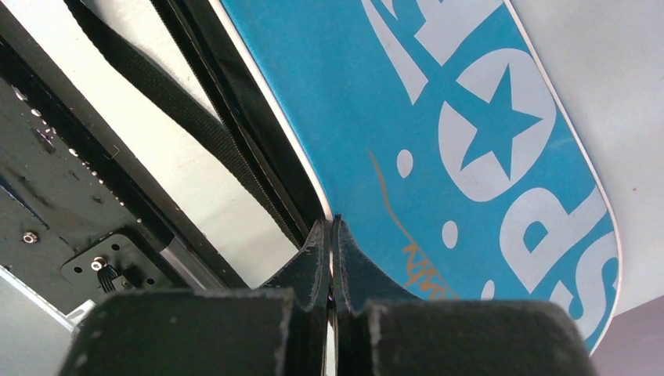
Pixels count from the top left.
Distance from camera: which is greater, point (136,207) or point (279,177)? Tell me briefly.

Seen from the camera, of point (136,207) and point (279,177) the further one is point (136,207).

Quick one: depth of point (120,175)? No need to be exact. Tell me briefly.

The distance from the camera to point (120,175) is 27 cm.

Determine whether point (478,117) is positioned at a distance of less than 60 cm from the camera. Return a boolean.

true

Tell me how far into the scene point (281,19) sits, measured from the camera. No need to be exact. Tell me briefly.

From the viewpoint of this photo, point (281,19) is 18 cm away.

Which one is more distant from the lens: point (70,96) or point (351,276)? Tell me briefly.

Of point (70,96) and point (351,276), the camera is farther from point (70,96).

